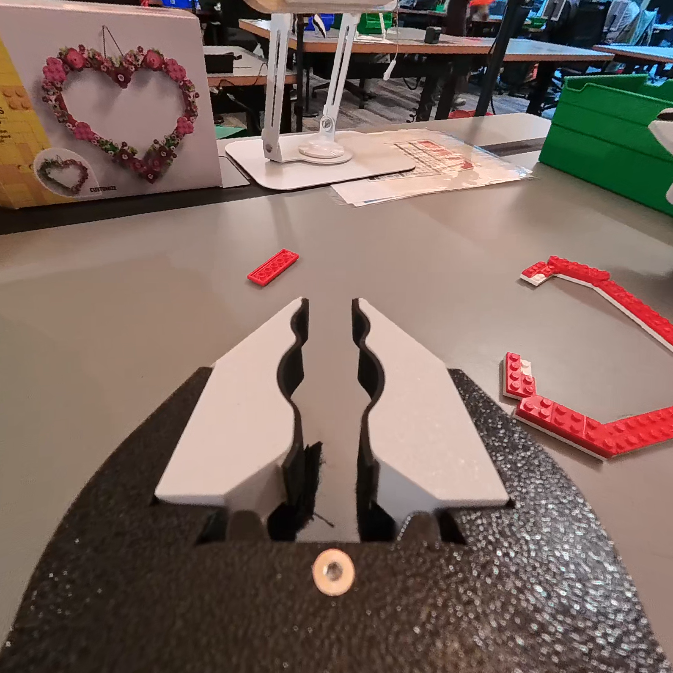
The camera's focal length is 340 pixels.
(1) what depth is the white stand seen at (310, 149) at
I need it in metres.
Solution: It's 0.448 metres away.
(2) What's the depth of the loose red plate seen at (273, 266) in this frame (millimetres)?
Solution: Close to 274 millimetres.
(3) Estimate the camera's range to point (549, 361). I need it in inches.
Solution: Estimated at 9.2 inches.
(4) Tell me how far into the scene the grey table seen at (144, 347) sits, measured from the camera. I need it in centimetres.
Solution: Depth: 21.1 centimetres.
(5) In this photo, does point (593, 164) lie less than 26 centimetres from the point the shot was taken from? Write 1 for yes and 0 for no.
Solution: 0
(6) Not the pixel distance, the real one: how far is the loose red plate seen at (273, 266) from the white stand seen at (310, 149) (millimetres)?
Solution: It comes to 257 millimetres.
